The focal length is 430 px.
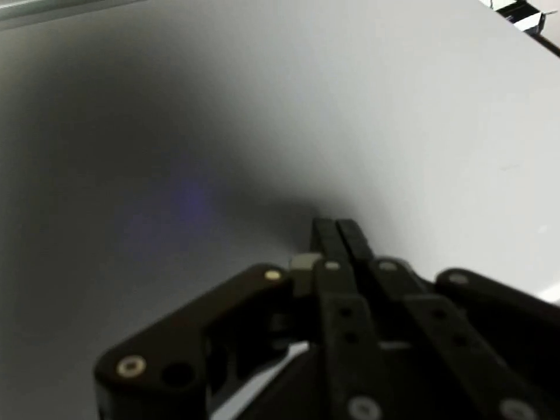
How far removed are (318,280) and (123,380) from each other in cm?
5.9

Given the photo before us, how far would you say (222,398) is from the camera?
0.11 m

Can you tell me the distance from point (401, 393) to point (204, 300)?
0.05m

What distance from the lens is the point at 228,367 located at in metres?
0.11

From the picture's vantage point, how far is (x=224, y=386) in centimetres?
11.1

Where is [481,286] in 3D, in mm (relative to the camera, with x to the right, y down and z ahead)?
(55, 21, 121)

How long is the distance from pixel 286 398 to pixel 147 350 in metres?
0.03

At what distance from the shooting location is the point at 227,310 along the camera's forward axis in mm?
106

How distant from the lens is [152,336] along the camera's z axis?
0.316 ft

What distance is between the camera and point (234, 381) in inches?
4.56

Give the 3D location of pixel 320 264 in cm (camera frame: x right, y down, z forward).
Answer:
(1.2, 1.7, 13.1)

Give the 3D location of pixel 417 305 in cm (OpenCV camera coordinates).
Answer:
(3.3, 2.3, 10.6)

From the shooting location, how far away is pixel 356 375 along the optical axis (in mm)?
81

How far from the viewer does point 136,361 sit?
8.9 cm

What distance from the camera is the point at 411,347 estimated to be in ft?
0.33
